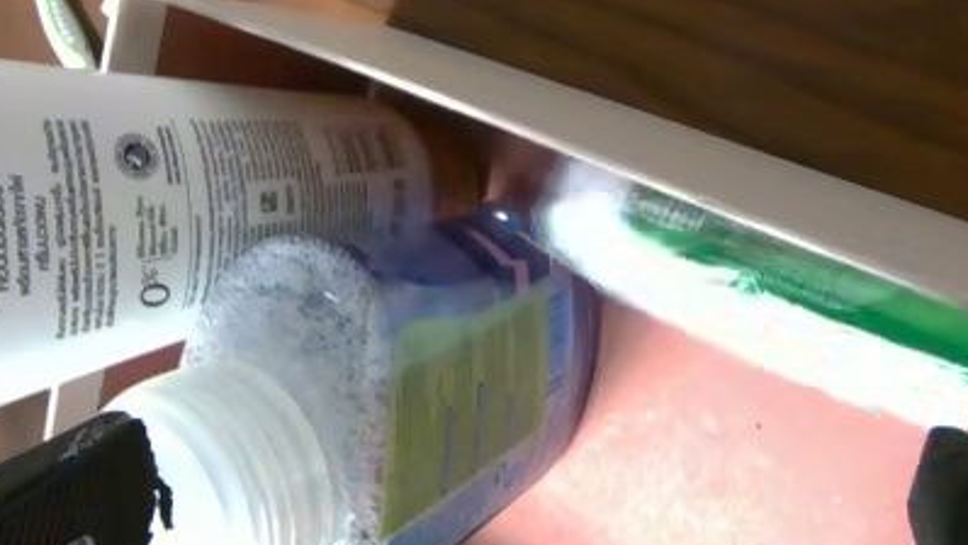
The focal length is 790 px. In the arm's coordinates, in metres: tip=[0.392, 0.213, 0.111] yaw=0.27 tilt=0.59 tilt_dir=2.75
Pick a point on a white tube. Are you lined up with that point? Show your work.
White tube: pixel (8, 210)
Spot straight below the gripper: (746, 305)
Gap right in the picture ≈ -0.082 m
Gap up in the picture ≈ 0.030 m
Picture right, in the arm's axes = (cos(yaw), sin(yaw)) = (cos(0.27), sin(0.27)) = (0.964, 0.267)
Picture up, in the arm's axes = (-sin(yaw), cos(yaw)) = (-0.267, 0.964)
Move = gap right × picture right + gap up × picture up = -0.082 × (0.964, 0.267) + 0.030 × (-0.267, 0.964) = (-0.087, 0.007) m
New position = tip + move = (0.392, 0.213) + (-0.087, 0.007) = (0.305, 0.220) m
Length of the move = √((-0.087)² + 0.007²) = 0.087 m
Lined up (within 0.02 m)? 0.087 ≥ 0.02, so no
